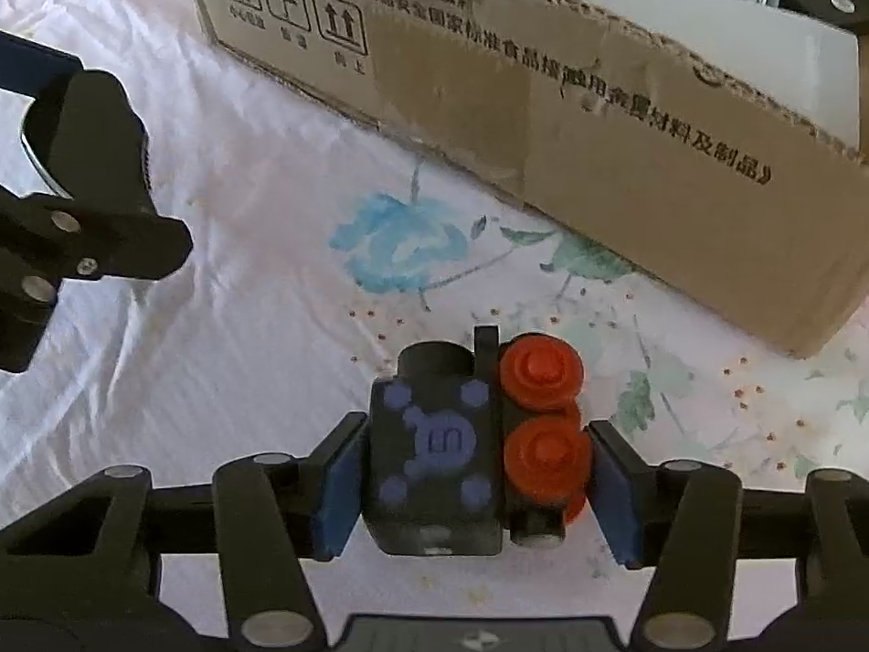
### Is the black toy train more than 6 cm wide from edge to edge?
no

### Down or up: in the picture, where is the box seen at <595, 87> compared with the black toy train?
up

